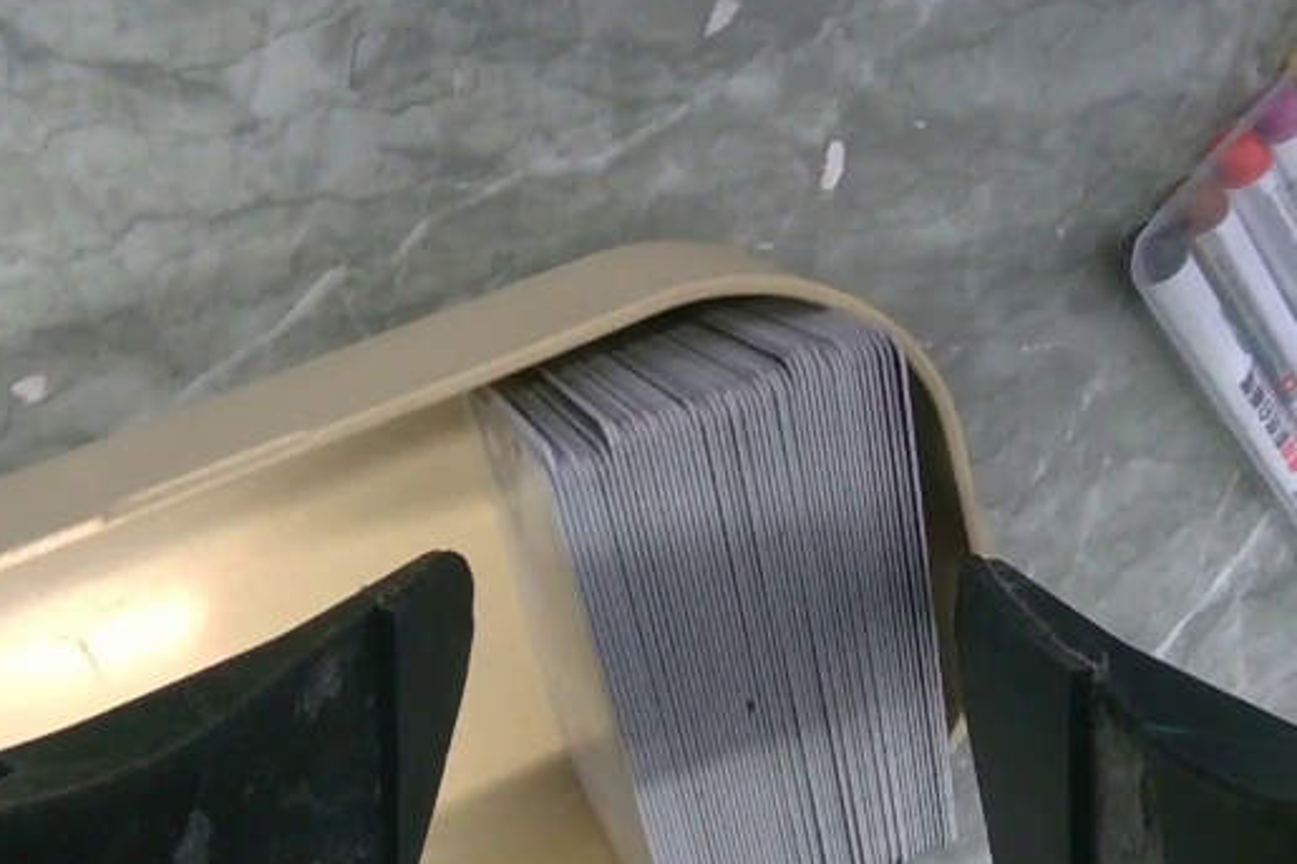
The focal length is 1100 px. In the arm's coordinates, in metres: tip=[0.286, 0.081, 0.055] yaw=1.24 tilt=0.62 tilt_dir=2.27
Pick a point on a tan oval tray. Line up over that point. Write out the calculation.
Tan oval tray: at (1, 613)
Spot straight below the gripper: (710, 582)
Error right in the image: about -0.099 m
Error up in the image: about -0.012 m
Image right, in the arm's axes = (cos(yaw), sin(yaw)) = (cos(1.24), sin(1.24)) = (0.325, 0.946)
Image up, in the arm's axes = (-sin(yaw), cos(yaw)) = (-0.946, 0.325)
Move = error right * image right + error up * image up = -0.099 * (0.325, 0.946) + (-0.012) * (-0.946, 0.325) = (-0.021, -0.098) m
Target = tip + move = (0.286, 0.081) + (-0.021, -0.098) = (0.265, -0.017) m
Length of the move = sqrt((-0.021)^2 + (-0.098)^2) = 0.100 m
Lined up before moving (within 0.02 m)? 0.100 >= 0.02, so no
